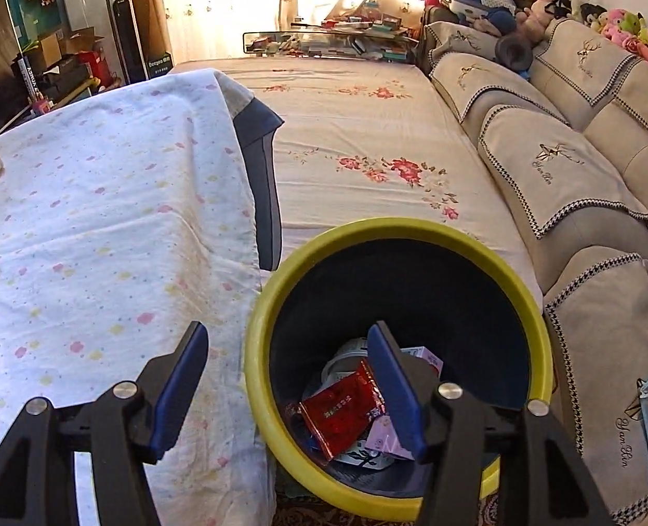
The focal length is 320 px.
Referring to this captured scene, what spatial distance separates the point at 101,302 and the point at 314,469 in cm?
16.0

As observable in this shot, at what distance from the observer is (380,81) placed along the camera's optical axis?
1658 mm

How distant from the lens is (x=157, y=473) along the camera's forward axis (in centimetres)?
10.9

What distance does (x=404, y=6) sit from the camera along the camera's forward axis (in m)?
1.870

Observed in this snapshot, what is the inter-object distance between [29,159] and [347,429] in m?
0.495

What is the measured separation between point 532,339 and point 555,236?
70.9 centimetres

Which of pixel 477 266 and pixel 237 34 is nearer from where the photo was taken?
pixel 477 266

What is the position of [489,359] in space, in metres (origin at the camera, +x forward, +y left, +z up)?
(0.262, -0.157, -0.091)

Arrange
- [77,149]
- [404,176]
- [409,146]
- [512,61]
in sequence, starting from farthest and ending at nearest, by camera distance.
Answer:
[512,61] > [409,146] > [404,176] > [77,149]

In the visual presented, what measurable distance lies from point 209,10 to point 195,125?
8.333 ft

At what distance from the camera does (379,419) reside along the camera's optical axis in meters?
0.305

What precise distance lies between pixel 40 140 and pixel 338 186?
2.863 ft

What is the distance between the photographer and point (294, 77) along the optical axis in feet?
5.407

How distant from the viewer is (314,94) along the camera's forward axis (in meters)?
1.484

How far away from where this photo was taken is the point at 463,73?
1265mm

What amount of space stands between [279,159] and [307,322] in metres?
0.937

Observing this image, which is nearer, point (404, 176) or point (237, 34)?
point (404, 176)

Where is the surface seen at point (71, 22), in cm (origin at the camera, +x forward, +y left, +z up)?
(123.8, 177.5, 176.2)

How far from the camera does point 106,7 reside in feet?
4.165

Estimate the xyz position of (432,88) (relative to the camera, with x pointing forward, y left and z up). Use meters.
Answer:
(1.667, -0.695, 1.053)

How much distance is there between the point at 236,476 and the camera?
0.158 meters

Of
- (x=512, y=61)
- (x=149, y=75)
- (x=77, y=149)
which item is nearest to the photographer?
(x=77, y=149)

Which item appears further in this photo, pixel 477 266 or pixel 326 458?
pixel 326 458
